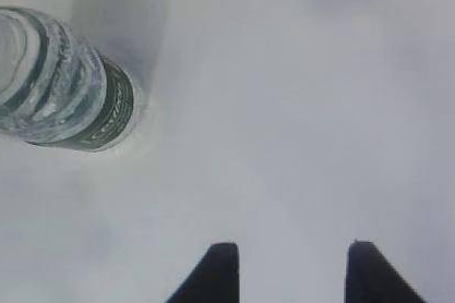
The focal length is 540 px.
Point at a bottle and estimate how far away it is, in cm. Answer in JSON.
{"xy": [13, 64], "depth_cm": 21.8}
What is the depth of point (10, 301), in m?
0.352
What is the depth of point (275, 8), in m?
0.369
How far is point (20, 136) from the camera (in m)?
0.262
